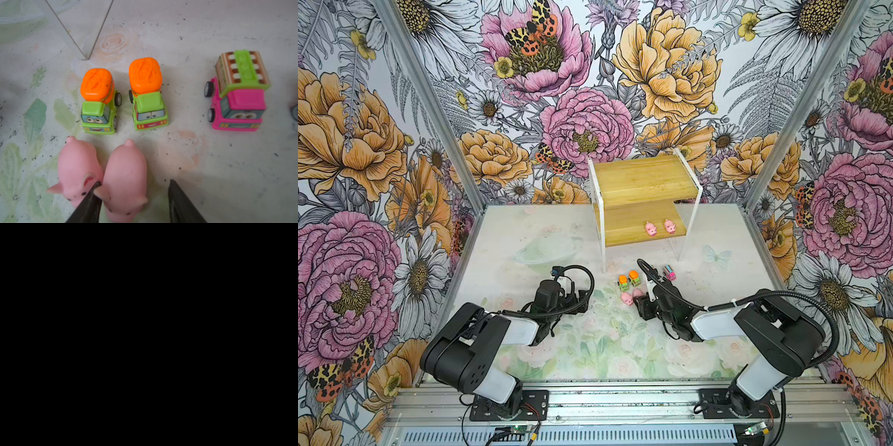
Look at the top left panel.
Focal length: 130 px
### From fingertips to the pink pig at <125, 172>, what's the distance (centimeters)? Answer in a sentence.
Distance from the claw tips to the pink pig at <125, 172> is estimated at 1.9 cm.

